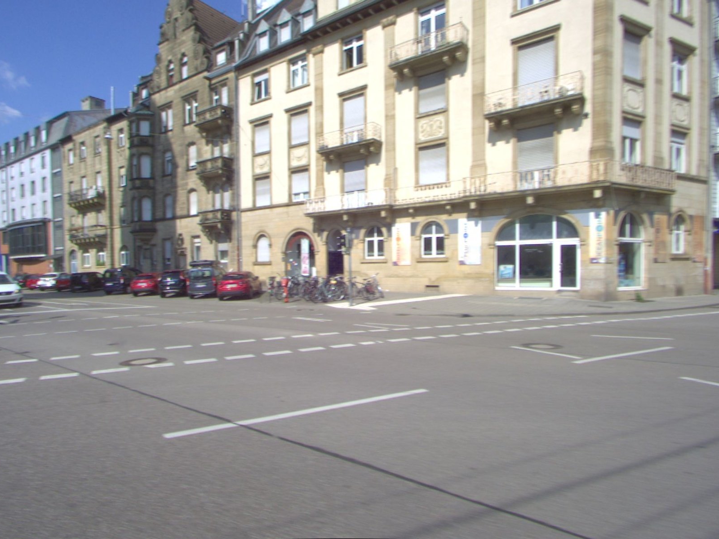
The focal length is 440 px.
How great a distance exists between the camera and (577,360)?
7.50 m

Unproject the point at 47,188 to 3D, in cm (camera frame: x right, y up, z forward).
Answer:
(-3834, 952, 5285)

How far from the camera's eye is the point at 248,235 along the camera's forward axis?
31.5 m

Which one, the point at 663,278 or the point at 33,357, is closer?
the point at 33,357

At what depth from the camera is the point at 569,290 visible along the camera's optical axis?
19.8 meters

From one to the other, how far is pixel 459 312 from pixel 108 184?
39687 mm

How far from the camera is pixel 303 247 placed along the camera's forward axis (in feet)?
94.6

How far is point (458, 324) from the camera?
1305cm

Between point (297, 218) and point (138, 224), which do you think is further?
point (138, 224)

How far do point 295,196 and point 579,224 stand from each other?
17112 millimetres

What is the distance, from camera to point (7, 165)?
60.2 m

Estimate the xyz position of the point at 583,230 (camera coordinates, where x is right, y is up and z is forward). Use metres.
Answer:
(9.50, 1.58, 19.23)

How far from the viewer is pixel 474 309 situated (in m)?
17.0

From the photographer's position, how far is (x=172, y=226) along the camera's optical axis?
3691 cm

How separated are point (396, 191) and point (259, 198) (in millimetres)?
11452

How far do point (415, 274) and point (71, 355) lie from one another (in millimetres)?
17811

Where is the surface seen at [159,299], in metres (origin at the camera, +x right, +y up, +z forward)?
(-11.50, -1.68, 24.81)

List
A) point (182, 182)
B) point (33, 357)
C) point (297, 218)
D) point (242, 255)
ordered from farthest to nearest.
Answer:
point (182, 182) → point (242, 255) → point (297, 218) → point (33, 357)

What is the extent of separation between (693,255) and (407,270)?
13877mm

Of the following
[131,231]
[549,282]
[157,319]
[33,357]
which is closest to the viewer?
[33,357]

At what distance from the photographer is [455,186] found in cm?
2256

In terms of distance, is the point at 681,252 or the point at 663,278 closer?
the point at 663,278

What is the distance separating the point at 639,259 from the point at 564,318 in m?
8.84
